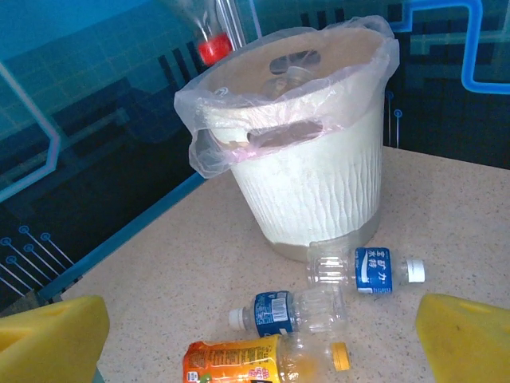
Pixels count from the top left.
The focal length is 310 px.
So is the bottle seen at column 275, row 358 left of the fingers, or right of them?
Right for the bottle seen at column 275, row 358.
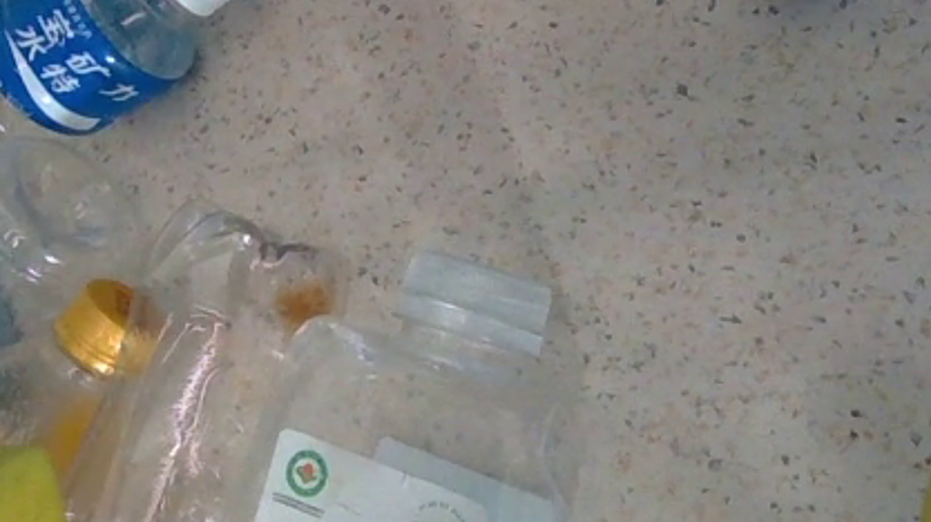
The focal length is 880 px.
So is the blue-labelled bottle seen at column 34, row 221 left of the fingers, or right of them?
Left for the blue-labelled bottle seen at column 34, row 221.
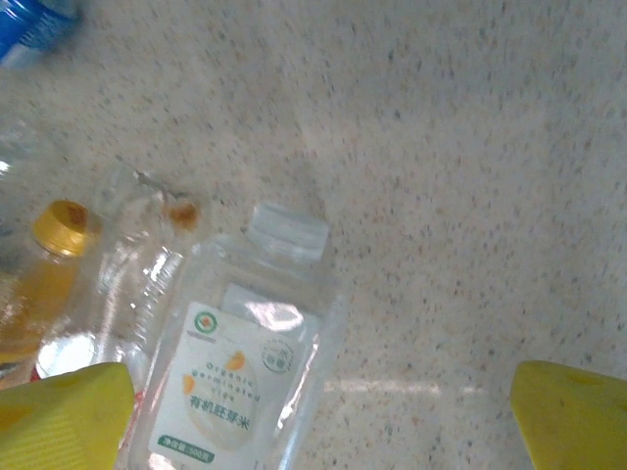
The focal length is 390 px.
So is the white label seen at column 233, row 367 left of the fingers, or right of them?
Left for the white label seen at column 233, row 367.
